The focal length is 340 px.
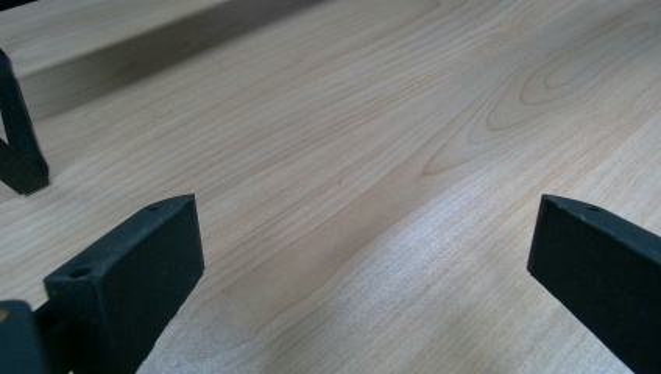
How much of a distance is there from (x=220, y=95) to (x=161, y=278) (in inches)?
7.18

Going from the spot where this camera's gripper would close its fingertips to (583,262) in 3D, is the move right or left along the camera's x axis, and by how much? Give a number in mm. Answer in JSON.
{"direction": "right", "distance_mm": 47}

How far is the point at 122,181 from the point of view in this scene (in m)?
0.19

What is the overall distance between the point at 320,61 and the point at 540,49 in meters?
0.16

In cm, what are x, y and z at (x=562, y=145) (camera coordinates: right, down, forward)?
(12.4, -2.2, 18.0)

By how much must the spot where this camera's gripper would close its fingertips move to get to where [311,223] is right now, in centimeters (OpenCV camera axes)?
(-1.9, 1.0, 4.7)

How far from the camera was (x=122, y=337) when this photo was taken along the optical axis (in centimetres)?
6.1

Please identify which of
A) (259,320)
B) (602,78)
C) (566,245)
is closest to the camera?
(566,245)

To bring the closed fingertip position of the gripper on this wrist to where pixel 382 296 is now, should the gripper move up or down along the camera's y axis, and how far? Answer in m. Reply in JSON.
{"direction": "down", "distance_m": 0.036}

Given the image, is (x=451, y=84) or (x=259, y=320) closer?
(x=259, y=320)

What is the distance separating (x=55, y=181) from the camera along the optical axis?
19.0 centimetres

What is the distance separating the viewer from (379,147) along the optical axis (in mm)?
190

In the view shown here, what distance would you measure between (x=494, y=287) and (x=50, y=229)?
0.685 ft

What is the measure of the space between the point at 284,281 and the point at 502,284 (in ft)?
0.29

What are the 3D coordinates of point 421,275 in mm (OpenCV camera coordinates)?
(38, 36, 140)

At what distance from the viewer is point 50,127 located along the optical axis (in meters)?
0.22

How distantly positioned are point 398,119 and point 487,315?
11.9 cm

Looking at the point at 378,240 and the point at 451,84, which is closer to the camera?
the point at 378,240

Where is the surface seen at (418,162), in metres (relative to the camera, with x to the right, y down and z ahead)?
(0.047, -0.013, 0.180)

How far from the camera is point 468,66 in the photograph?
0.765 ft

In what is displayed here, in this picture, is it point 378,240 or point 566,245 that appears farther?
point 378,240

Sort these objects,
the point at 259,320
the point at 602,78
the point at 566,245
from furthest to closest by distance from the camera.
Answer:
the point at 602,78 > the point at 259,320 > the point at 566,245

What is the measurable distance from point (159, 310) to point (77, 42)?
0.34 meters

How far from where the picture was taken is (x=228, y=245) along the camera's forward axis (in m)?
0.16

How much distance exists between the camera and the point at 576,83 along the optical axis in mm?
212

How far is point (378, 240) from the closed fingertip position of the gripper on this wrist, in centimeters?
4.4

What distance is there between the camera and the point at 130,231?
0.07m
